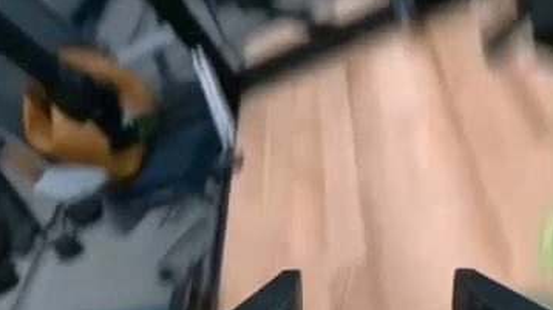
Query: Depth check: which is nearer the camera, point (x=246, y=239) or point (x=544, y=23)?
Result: Point (x=544, y=23).
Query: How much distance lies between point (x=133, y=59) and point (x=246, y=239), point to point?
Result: 116.7 centimeters.
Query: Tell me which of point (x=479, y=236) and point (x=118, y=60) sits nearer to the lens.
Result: Point (x=479, y=236).
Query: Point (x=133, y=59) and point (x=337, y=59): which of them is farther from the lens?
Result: Point (x=133, y=59).
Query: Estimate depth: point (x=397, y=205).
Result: 55.2 centimeters.
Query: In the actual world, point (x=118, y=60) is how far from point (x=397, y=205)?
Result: 130.8 centimeters.
